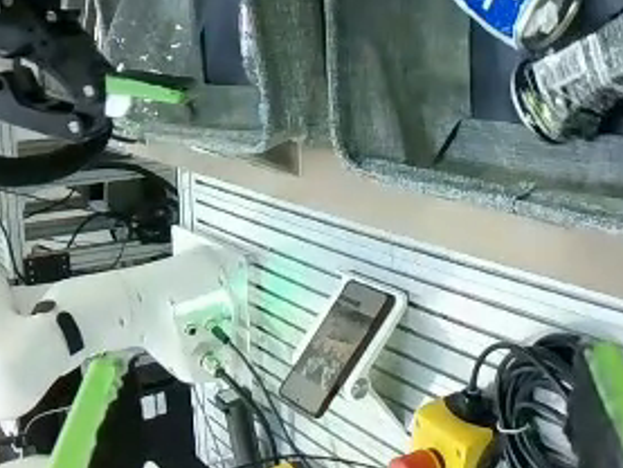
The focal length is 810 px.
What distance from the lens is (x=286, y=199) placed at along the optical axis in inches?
28.44

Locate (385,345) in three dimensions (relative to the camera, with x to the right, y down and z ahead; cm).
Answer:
(7.9, 12.0, 86.3)

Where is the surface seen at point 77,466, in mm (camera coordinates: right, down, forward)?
(-34, 35, 114)

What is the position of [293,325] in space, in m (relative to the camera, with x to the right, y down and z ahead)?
(-0.023, 0.115, 1.020)

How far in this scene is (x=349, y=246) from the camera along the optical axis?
895 millimetres

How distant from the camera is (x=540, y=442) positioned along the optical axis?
679mm

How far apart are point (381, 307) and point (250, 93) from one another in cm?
25.4

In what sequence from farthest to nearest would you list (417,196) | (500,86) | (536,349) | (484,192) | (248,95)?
(248,95) > (536,349) > (417,196) > (500,86) > (484,192)

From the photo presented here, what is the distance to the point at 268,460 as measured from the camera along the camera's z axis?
3.657 ft

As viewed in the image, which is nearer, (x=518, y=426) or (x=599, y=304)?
(x=599, y=304)

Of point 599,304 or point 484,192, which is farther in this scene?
point 599,304

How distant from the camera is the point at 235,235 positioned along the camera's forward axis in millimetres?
1114

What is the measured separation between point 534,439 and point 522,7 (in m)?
0.42

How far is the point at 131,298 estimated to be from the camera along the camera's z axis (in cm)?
108.7

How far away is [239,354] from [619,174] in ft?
2.37

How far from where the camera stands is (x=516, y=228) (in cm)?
49.6

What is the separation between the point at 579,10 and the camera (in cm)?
41.6

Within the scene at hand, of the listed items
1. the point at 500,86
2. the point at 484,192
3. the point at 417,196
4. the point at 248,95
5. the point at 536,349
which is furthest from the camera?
the point at 248,95

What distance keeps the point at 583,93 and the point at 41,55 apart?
27.0 centimetres

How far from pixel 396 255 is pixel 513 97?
37.8cm

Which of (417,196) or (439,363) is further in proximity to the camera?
(439,363)

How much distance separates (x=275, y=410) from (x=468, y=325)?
0.42 meters

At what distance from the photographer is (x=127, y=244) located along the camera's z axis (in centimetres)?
280.5
